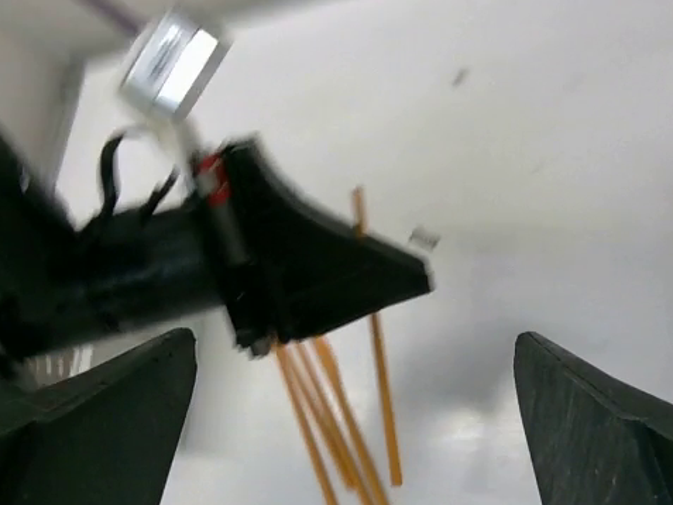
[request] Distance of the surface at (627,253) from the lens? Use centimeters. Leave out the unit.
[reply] 41.6
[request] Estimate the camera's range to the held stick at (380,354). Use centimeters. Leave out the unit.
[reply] 47.6
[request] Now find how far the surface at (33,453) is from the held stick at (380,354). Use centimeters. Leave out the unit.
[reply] 40.7
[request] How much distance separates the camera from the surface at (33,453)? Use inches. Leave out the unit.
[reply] 3.2
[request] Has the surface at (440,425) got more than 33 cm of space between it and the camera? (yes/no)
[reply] Yes
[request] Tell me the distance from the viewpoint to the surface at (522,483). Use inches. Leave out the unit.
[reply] 15.6
